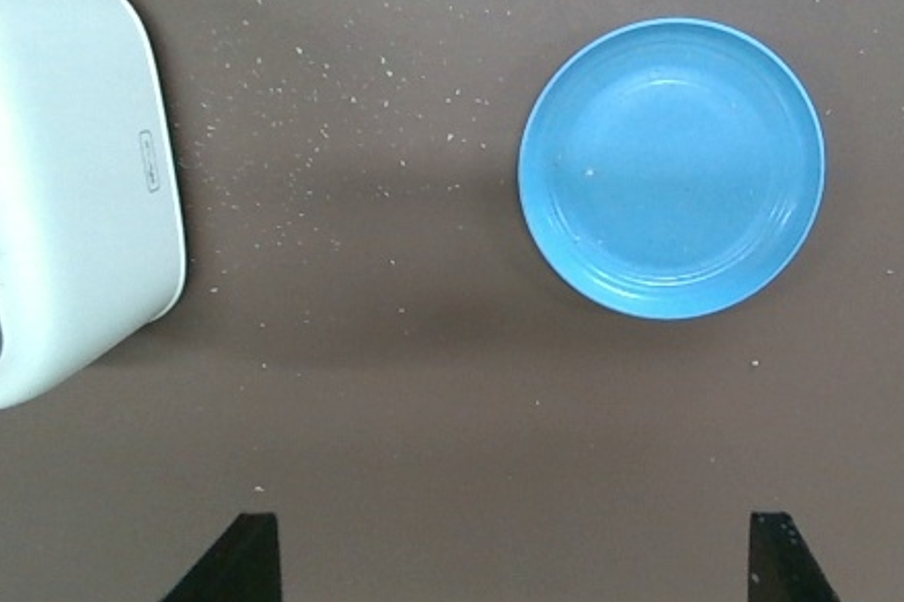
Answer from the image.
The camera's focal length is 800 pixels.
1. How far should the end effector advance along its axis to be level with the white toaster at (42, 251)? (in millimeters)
Looks like 226 mm.
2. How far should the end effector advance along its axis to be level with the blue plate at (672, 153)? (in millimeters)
Looks like 372 mm.
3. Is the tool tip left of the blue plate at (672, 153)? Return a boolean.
true
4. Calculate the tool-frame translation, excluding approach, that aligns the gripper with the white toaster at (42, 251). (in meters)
You'd move 0.248 m to the left and 0.031 m up.
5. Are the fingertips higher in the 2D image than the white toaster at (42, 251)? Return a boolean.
False.
